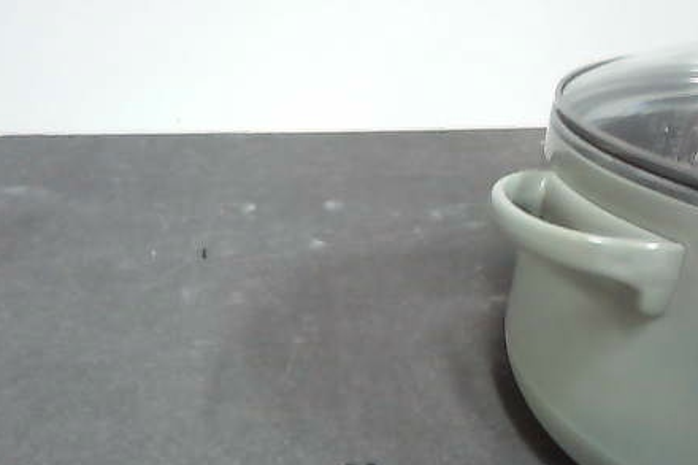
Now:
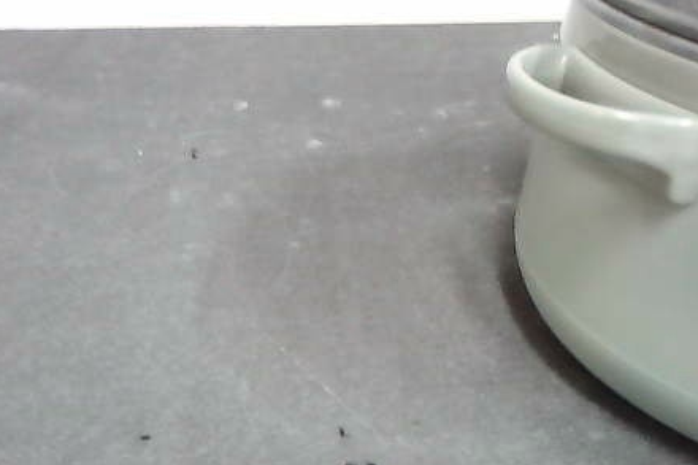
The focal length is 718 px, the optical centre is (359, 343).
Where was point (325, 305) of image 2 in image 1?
[327, 399]
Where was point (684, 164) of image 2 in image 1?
[651, 281]
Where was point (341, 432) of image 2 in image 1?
out of view
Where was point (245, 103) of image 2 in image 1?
[252, 206]
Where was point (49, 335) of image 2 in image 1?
[65, 429]
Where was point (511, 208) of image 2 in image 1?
[502, 307]
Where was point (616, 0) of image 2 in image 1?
[586, 134]
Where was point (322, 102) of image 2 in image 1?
[325, 204]
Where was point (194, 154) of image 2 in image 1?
[204, 254]
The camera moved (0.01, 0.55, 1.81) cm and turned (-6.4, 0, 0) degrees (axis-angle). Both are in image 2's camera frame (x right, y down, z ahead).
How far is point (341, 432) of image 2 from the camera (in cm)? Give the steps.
Match in image 1: out of view, so can't triangulate
Estimated depth ≈ 26.7 cm
